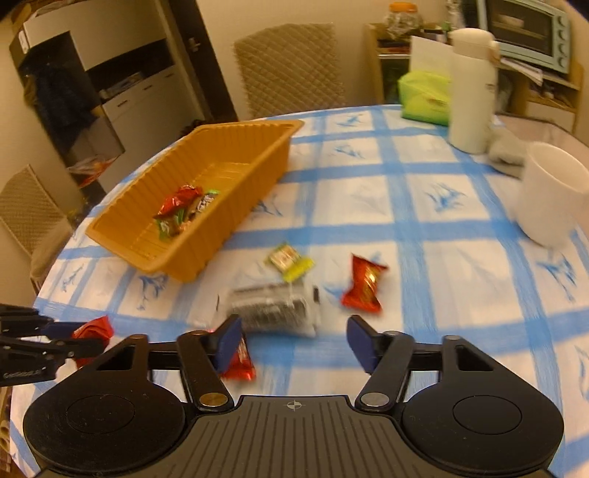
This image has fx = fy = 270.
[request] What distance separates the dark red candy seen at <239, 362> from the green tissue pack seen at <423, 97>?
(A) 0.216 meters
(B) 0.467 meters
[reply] B
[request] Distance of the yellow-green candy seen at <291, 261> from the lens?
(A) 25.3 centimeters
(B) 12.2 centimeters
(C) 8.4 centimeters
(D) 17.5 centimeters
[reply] A
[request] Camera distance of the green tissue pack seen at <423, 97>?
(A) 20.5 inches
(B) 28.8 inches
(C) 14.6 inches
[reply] C
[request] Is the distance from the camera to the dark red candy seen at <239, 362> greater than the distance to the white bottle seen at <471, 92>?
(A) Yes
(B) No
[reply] B
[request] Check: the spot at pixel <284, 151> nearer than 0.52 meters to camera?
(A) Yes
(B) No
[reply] A
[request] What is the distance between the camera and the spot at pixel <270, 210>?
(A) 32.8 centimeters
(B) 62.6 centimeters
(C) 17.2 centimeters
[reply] A
